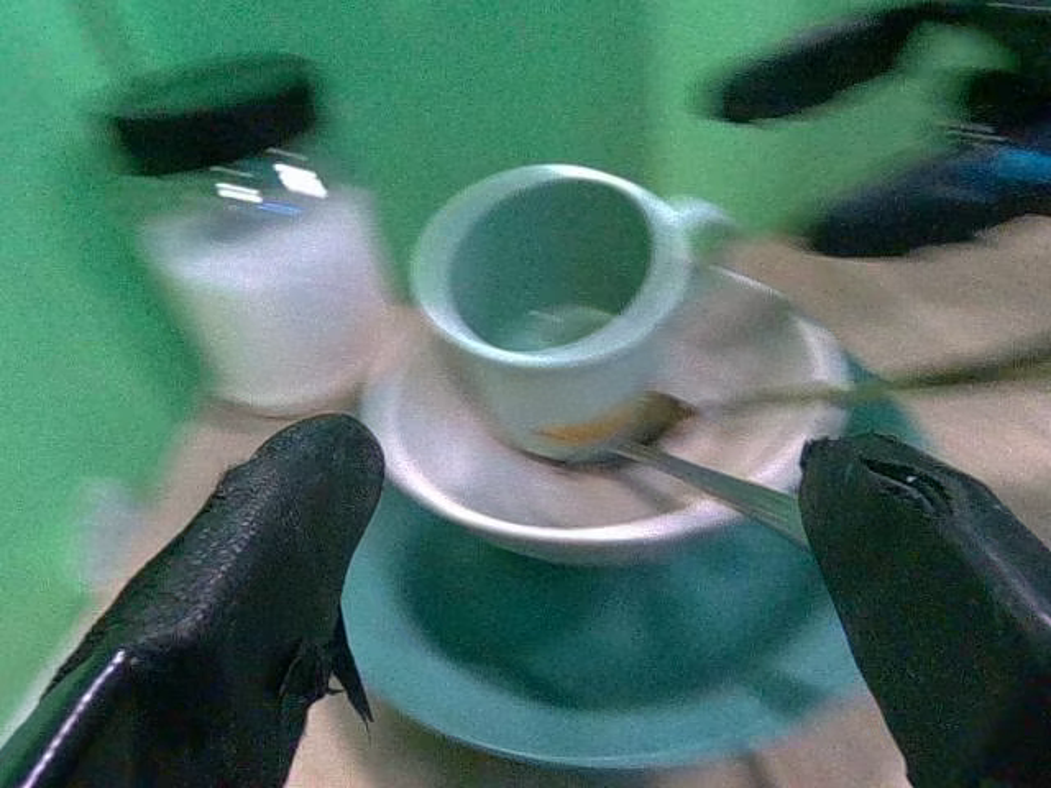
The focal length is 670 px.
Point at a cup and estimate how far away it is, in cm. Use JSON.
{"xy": [570, 299], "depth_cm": 25.9}
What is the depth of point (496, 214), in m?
0.236
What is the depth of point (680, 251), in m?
0.208
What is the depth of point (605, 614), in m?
0.218
